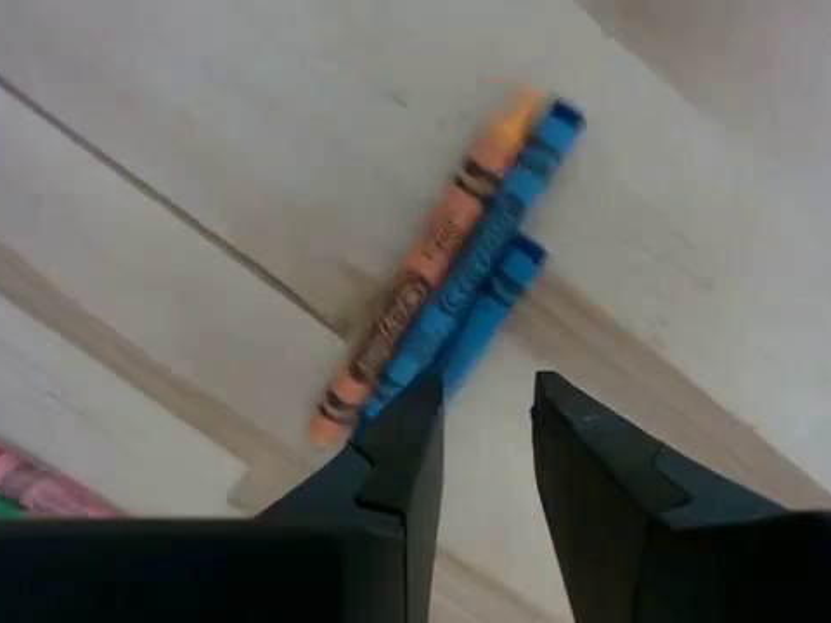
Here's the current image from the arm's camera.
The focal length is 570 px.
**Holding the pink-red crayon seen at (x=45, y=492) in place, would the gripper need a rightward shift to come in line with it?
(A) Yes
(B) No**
(B)

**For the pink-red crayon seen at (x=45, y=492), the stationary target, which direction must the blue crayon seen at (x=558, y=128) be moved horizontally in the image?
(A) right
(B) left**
(B)

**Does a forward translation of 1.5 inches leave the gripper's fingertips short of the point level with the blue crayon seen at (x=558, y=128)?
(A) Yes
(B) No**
(B)

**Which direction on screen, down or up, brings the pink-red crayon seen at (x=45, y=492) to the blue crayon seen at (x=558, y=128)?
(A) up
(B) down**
(A)

